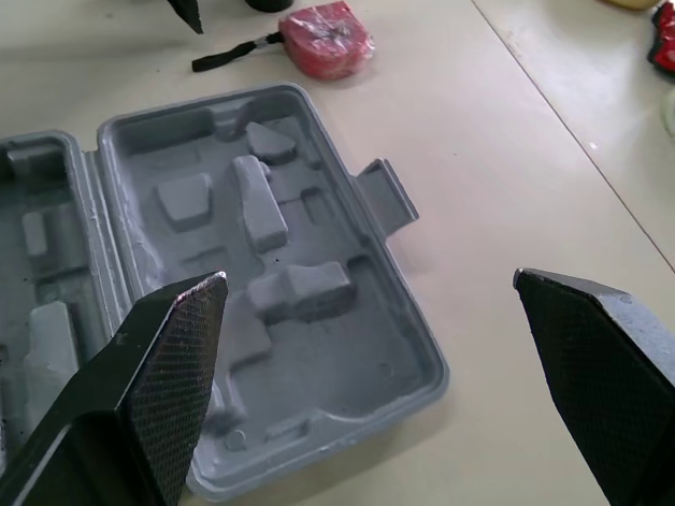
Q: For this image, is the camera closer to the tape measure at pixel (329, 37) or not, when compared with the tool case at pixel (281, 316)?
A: No
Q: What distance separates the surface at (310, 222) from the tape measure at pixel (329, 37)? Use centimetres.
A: They're about 14.2 cm apart.
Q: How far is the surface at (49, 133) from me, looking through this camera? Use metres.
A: About 0.213 m.
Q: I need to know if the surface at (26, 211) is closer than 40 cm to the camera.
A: Yes
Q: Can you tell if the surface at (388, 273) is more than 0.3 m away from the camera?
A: No
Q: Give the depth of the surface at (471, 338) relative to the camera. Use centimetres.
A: That's 21.5 cm.
